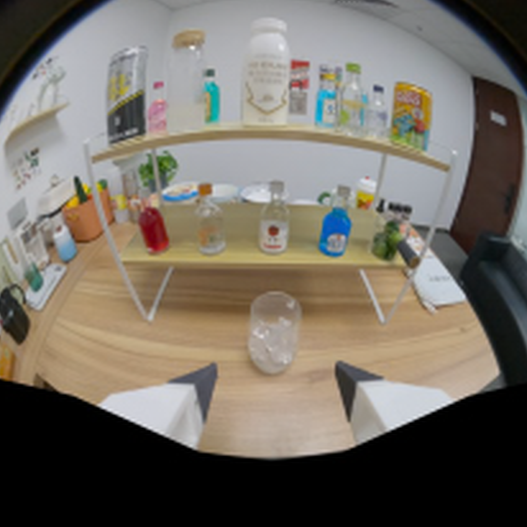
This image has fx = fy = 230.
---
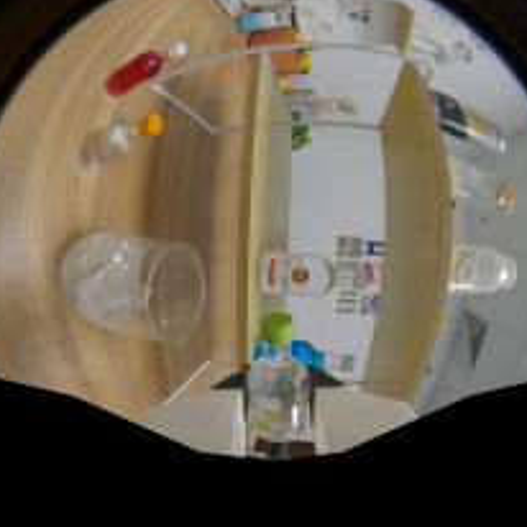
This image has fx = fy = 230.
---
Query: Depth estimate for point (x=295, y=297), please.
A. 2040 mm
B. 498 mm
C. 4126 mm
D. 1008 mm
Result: A
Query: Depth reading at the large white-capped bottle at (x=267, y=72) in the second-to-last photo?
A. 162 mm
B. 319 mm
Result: A
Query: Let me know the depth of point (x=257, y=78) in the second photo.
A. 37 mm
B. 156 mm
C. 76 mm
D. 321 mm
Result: B
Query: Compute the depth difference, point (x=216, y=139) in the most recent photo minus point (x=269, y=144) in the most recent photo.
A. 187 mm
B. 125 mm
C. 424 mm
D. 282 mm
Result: A
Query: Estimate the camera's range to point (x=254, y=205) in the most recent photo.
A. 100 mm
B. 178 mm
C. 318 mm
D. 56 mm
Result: B
